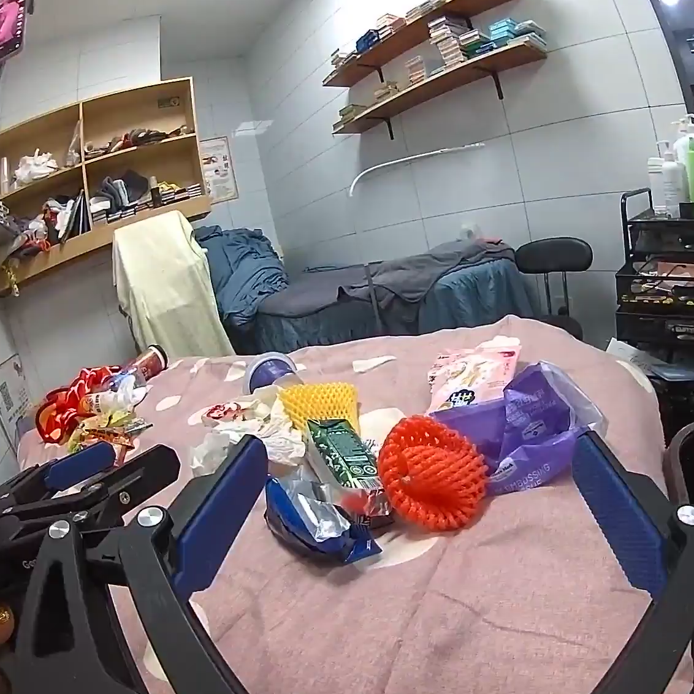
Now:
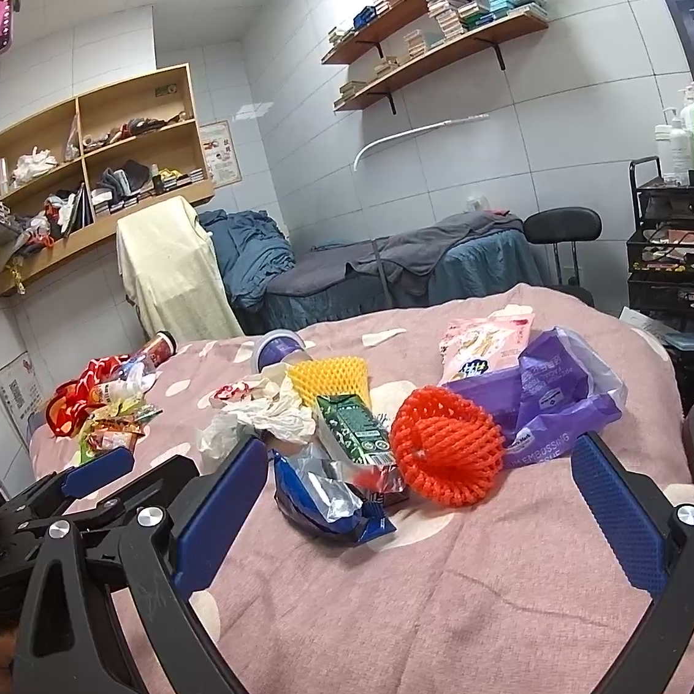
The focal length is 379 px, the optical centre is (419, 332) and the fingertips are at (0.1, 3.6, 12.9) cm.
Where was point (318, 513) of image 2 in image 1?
[307, 533]
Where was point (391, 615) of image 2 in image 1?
[376, 630]
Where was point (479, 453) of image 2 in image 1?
[462, 481]
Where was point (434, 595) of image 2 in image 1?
[417, 613]
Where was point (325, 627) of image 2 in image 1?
[312, 640]
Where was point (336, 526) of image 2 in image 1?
[325, 546]
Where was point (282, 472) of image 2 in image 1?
[273, 493]
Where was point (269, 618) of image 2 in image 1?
[258, 631]
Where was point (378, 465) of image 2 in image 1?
[366, 489]
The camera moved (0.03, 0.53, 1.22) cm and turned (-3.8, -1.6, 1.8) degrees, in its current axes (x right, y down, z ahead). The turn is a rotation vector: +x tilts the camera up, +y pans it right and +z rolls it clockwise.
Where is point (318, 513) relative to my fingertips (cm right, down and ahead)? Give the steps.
In image 1: (307, 533)
Lens distortion: too large to triangulate
Depth ≈ 20.9 cm
Right of the camera ≈ -6.3 cm
Down from the camera ≈ 11.2 cm
Offset = (right, down, depth) - fingertips = (-6.3, 11.2, 20.9) - (0.1, 3.6, 12.9) = (-6.4, 7.6, 8.0) cm
Between the fingers? no
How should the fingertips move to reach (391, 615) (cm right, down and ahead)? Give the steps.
In image 1: (376, 630)
Lens distortion: too large to triangulate
Depth ≈ 15.2 cm
Right of the camera ≈ -1.4 cm
Down from the camera ≈ 14.3 cm
Offset = (right, down, depth) - fingertips = (-1.4, 14.3, 15.2) - (0.1, 3.6, 12.9) = (-1.5, 10.7, 2.3) cm
Between the fingers? no
